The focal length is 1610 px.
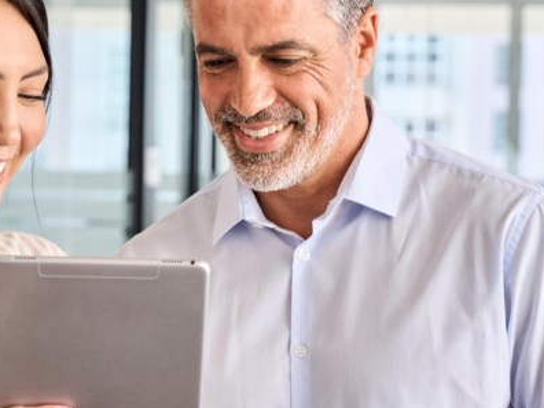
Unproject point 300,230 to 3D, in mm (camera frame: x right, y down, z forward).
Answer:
(33, 30, 1882)

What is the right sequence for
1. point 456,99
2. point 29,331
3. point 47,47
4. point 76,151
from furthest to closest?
1. point 456,99
2. point 76,151
3. point 47,47
4. point 29,331

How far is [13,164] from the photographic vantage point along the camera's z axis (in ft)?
5.27

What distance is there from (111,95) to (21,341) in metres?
4.83

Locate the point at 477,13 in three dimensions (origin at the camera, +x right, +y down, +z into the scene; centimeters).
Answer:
(90, -84, 713)

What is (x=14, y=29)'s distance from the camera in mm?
1599

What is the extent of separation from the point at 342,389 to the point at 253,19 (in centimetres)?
42

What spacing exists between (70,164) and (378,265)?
3766mm

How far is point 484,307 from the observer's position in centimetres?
175

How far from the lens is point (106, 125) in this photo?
6.02 metres

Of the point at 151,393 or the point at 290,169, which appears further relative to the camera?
the point at 290,169

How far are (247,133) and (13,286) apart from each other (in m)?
0.45

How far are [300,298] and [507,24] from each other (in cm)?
543

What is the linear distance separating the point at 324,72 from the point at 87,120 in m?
4.08

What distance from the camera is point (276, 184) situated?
1757 mm

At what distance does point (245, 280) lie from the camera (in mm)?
1866

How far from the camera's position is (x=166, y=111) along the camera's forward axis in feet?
22.4

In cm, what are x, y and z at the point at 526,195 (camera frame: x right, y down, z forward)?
(28, -1, 177)

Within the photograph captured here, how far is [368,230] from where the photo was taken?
1.84 meters

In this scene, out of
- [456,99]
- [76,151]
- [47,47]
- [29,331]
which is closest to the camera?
[29,331]

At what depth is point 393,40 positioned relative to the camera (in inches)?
285

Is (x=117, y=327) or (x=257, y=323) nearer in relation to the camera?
(x=117, y=327)

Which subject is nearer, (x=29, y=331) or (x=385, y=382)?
(x=29, y=331)
